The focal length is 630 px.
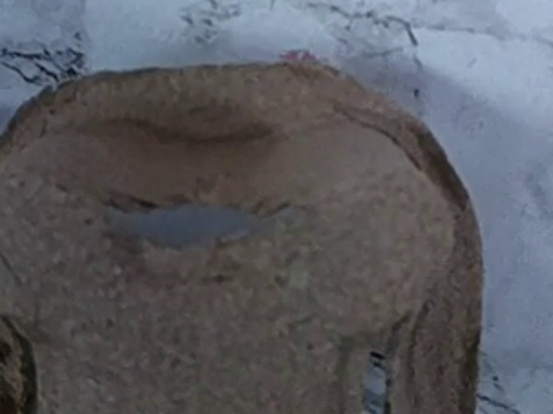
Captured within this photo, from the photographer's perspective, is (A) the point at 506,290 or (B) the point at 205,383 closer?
(B) the point at 205,383

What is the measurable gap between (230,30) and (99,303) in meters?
0.108

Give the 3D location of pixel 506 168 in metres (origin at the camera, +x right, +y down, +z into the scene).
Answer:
(0.059, -0.009, 0.155)

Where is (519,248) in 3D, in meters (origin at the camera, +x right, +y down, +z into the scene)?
(0.062, 0.011, 0.154)

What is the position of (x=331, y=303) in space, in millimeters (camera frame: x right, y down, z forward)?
(6, 11, 72)

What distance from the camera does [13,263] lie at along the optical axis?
0.228 feet

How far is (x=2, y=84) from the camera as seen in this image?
6.56 inches

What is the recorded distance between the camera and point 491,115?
6.11 inches

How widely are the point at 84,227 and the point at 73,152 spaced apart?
0.038ft

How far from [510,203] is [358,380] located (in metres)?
0.097

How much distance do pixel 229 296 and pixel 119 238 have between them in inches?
0.56

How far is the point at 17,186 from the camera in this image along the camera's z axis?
69 mm

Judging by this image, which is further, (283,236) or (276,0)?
(276,0)

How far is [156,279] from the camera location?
0.070m

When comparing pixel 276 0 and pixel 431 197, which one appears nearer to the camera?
pixel 431 197

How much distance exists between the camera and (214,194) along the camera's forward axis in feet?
0.254

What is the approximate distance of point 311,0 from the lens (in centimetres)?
15.9

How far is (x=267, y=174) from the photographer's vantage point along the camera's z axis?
8.0 cm

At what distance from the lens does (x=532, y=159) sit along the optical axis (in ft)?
0.506
